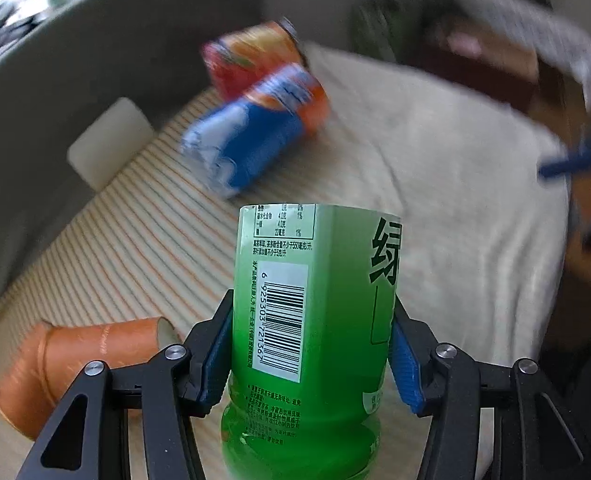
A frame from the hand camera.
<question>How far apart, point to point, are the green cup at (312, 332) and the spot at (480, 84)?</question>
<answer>72.2cm.</answer>
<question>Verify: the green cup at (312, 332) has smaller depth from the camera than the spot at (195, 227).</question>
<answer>Yes.</answer>
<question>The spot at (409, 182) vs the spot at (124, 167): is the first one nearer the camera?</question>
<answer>Yes.</answer>
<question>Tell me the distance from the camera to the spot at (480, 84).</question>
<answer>51.2cm.</answer>
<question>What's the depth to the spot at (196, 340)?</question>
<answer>8.7cm.</answer>
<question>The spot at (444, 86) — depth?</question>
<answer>28.0cm.</answer>
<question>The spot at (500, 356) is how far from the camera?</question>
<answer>14.3cm.</answer>
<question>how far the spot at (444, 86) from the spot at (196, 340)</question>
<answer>35.7cm.</answer>
